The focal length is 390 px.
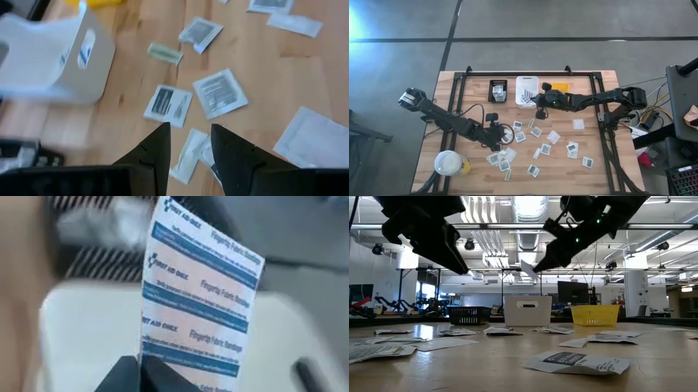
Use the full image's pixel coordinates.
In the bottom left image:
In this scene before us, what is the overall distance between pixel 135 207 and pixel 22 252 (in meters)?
0.120

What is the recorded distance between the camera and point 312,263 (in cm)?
247.1

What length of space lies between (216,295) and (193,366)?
0.085ft

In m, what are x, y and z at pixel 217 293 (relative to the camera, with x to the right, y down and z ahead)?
(0.014, 0.000, 0.138)

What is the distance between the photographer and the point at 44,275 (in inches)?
12.01

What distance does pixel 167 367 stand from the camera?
9.8 centimetres

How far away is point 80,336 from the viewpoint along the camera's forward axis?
0.679 ft

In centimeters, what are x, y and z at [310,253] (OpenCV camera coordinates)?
(80.5, -24.0, 254.0)

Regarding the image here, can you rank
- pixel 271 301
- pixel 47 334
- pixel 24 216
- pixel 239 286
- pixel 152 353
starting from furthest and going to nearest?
pixel 24 216 > pixel 271 301 > pixel 47 334 > pixel 239 286 > pixel 152 353

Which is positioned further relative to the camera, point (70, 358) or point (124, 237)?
point (124, 237)

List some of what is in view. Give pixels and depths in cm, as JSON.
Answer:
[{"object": "blue-striped white packet", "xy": [199, 277], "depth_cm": 13.3}]

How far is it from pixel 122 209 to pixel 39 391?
213mm

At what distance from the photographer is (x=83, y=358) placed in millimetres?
201

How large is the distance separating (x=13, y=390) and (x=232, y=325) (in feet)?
0.524

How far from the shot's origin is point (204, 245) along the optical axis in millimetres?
135

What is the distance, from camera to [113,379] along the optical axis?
0.087 metres

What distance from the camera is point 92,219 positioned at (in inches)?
13.28

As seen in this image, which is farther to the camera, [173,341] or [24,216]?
[24,216]
